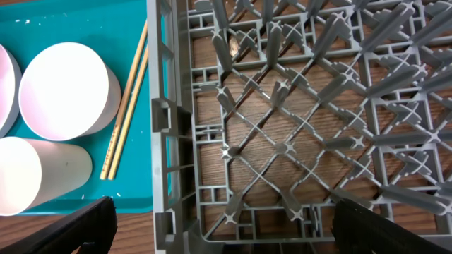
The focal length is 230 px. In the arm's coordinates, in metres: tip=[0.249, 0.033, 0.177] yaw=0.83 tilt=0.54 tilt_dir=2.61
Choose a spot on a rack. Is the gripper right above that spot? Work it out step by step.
Rack: at (296, 106)
Where the gripper would land: (243, 170)
Gap right in the picture ≈ 0.064 m
Gap up in the picture ≈ 0.076 m
Picture right, in the arm's axes = (cos(yaw), sin(yaw)) = (cos(0.83), sin(0.83)) = (0.675, 0.738)
Picture up, in the arm's axes = (-sin(yaw), cos(yaw)) = (-0.738, 0.675)
Move = gap right · picture right + gap up · picture up = 0.064 · (0.675, 0.738) + 0.076 · (-0.738, 0.675) = (-0.013, 0.099) m
Target = tip + move = (0.249, 0.033) + (-0.013, 0.099) = (0.236, 0.132) m
Distance to move = √((-0.013)² + 0.099²) = 0.100 m
Lined up (within 0.02 m)? 0.100 ≥ 0.02, so no
